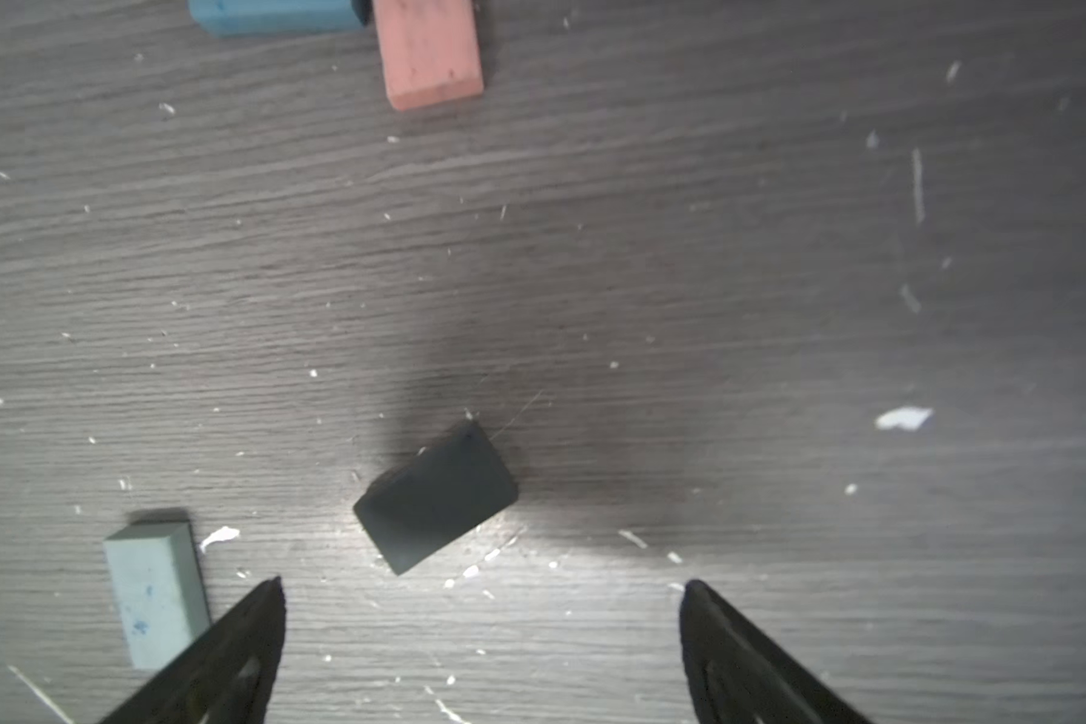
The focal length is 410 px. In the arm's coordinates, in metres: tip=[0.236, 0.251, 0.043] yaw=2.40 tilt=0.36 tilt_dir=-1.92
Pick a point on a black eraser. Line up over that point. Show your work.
Black eraser: at (431, 498)
Going straight down, the gripper lands at: (508, 527)
Error right in the image ≈ -0.021 m
Error up in the image ≈ 0.012 m
Image right, in the arm's axes = (cos(yaw), sin(yaw)) = (cos(2.40), sin(2.40)) = (-0.737, 0.675)
Image up, in the arm's axes = (-sin(yaw), cos(yaw)) = (-0.675, -0.737)
Move = error right * image right + error up * image up = -0.021 * (-0.737, 0.675) + 0.012 * (-0.675, -0.737) = (0.007, -0.023) m
New position = tip + move = (0.236, 0.251) + (0.007, -0.023) = (0.243, 0.228) m
Length of the move = sqrt(0.007^2 + (-0.023)^2) = 0.024 m
Lined up before moving (within 0.02 m)? 0.024 >= 0.02, so no
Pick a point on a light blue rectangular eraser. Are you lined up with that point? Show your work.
Light blue rectangular eraser: at (160, 599)
Going straight down, the gripper lands at: (508, 527)
Error right in the image ≈ -0.111 m
Error up in the image ≈ -0.026 m
Image right, in the arm's axes = (cos(yaw), sin(yaw)) = (cos(2.40), sin(2.40)) = (-0.737, 0.675)
Image up, in the arm's axes = (-sin(yaw), cos(yaw)) = (-0.675, -0.737)
Move = error right * image right + error up * image up = -0.111 * (-0.737, 0.675) + (-0.026) * (-0.675, -0.737) = (0.099, -0.056) m
New position = tip + move = (0.236, 0.251) + (0.099, -0.056) = (0.335, 0.195) m
Length of the move = sqrt(0.099^2 + (-0.056)^2) = 0.114 m
Lined up (within 0.02 m)? 0.114 >= 0.02, so no
